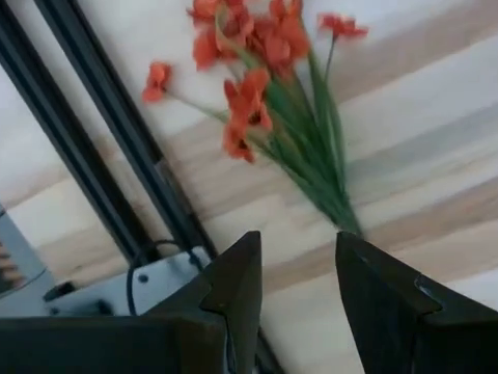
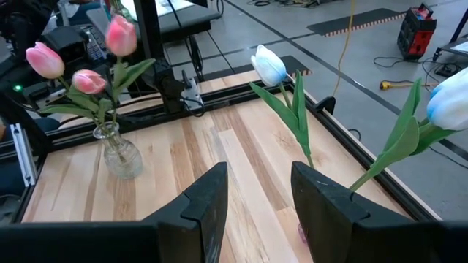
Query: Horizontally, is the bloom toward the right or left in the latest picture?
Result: left
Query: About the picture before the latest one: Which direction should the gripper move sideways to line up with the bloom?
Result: left
